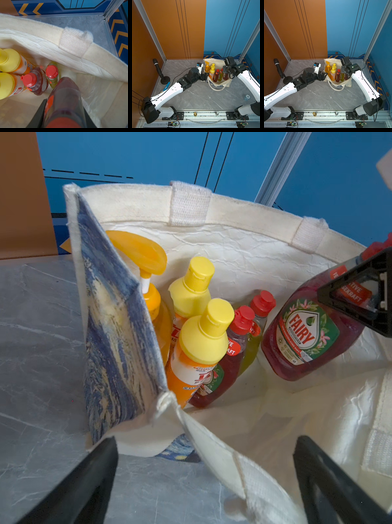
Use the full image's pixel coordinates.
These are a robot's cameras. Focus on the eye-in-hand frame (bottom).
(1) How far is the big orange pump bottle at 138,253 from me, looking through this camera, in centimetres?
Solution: 17.1 cm.
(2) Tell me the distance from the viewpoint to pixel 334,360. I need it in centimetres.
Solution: 28.8 cm.
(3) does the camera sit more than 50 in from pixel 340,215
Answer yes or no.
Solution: No.
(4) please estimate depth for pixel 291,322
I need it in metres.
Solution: 0.272 m.
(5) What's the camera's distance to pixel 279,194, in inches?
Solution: 26.5 in.
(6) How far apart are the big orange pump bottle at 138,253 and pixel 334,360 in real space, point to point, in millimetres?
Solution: 276 mm.
